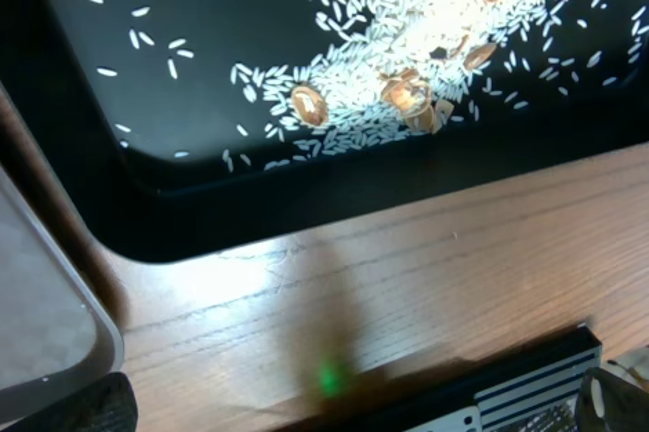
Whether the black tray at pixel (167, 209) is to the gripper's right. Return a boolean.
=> false
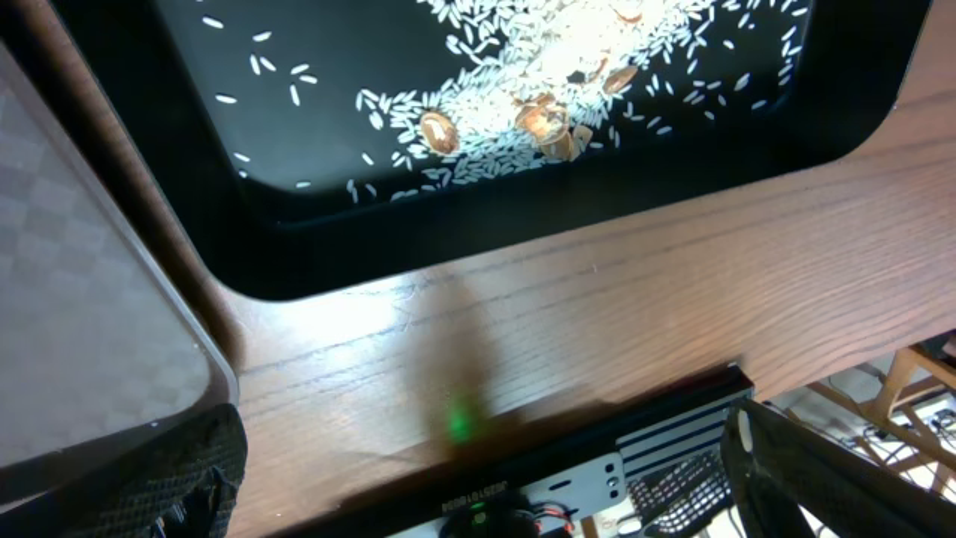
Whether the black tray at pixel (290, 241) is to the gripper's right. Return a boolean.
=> false
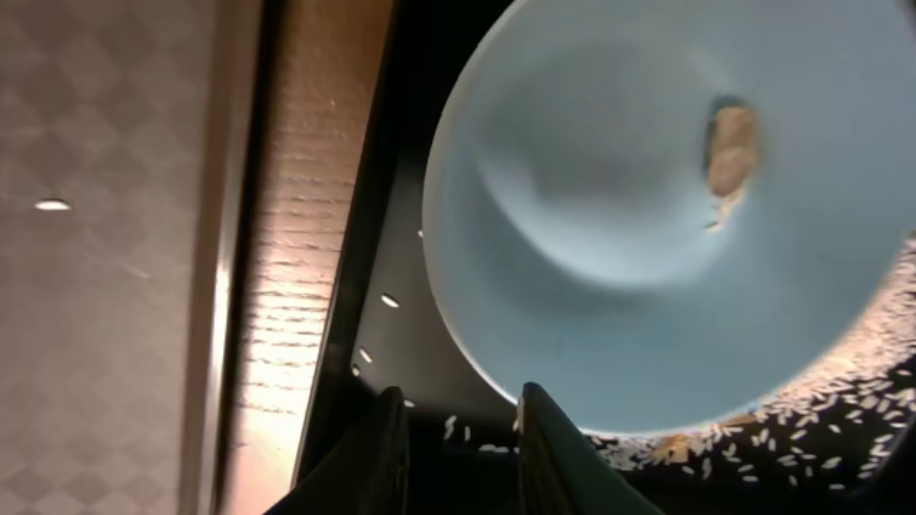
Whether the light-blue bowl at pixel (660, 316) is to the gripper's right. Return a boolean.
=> true
